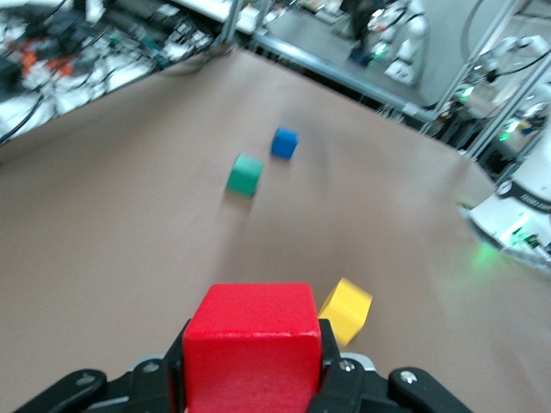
what depth is pixel (142, 311) at
Reply in plain English.
Answer:
I'd estimate 368 mm.
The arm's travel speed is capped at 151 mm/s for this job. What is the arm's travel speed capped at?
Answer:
151 mm/s
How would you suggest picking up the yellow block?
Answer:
Grip it gently by two opposite sides.
How far into the scene is pixel (536, 191), counting from the camera? Reply in plain English.
Answer:
Approximately 814 mm.
What is the distance between the camera and the blue cube seen at (285, 143)? Reply in plain English.
Answer:
Approximately 770 mm.
depth of pixel (518, 362) relative to pixel (71, 360), how much more
Reply in plain English.
Answer:
About 235 mm further away.
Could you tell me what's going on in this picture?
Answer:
A gripper holds a red block over a brown tabletop with yellow, green and blue blocks on it, while white robot arms and a cluttered area sit in the background.
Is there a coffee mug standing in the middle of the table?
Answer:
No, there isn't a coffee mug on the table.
